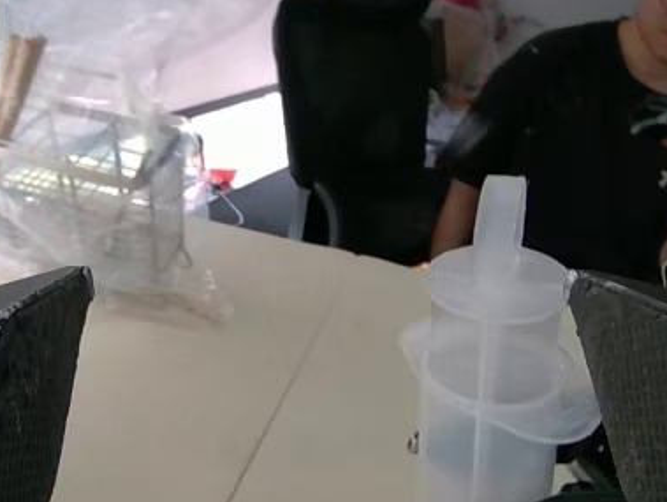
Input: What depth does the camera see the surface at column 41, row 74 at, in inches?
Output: 18.6
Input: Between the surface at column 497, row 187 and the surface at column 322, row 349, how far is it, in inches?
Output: 15.5
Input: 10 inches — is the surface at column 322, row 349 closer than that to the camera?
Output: no
